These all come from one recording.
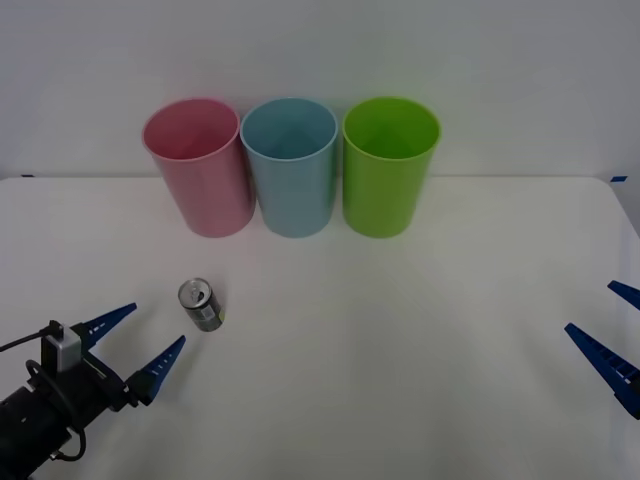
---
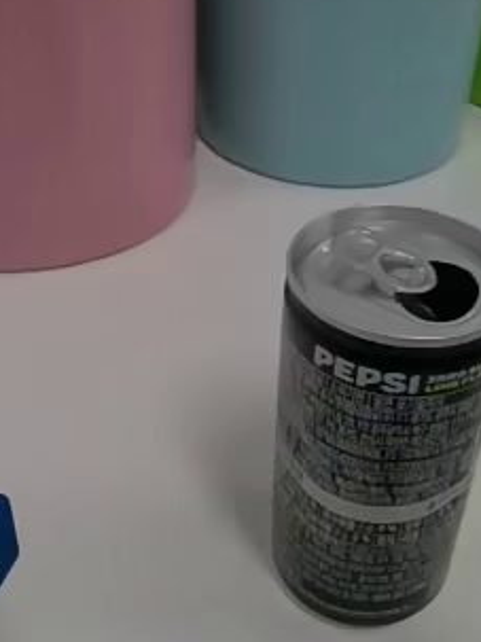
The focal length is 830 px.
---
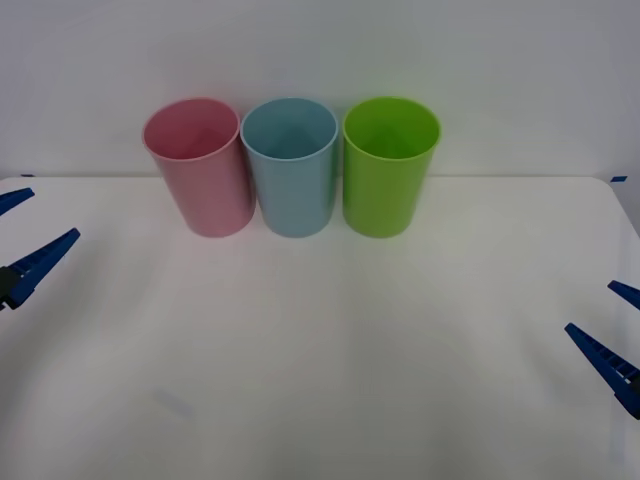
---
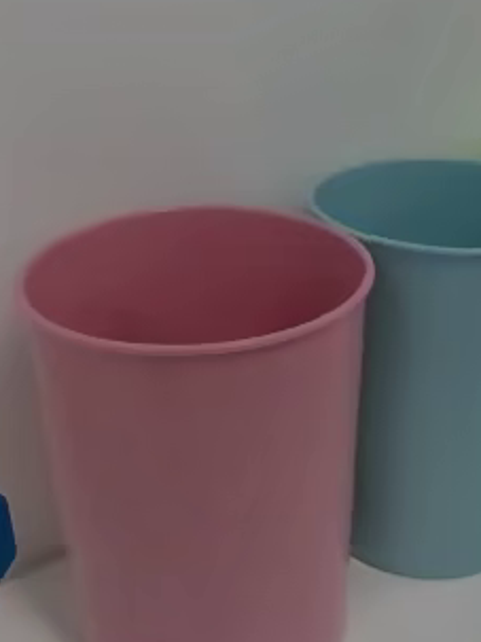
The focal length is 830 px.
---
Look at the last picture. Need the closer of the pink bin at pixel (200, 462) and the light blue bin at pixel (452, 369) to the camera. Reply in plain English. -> That would be the pink bin.
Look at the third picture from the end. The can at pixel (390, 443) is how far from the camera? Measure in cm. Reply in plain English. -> Roughly 18.2 centimetres.
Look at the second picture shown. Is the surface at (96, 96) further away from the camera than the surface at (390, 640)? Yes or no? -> Yes
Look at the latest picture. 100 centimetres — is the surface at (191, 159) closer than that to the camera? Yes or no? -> Yes
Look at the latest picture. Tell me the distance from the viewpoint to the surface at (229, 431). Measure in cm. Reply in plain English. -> It's roughly 35.0 centimetres from the lens.
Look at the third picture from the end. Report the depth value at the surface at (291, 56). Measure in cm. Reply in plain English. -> About 37.7 centimetres.
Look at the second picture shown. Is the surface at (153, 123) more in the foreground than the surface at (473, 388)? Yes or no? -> No
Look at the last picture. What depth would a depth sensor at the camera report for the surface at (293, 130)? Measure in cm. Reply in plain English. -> The surface at (293, 130) sits about 51.6 centimetres away.
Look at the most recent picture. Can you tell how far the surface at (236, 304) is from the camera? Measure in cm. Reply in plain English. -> 48.1 centimetres from the camera.
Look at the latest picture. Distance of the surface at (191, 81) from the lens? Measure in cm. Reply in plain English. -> About 47.0 centimetres from the camera.
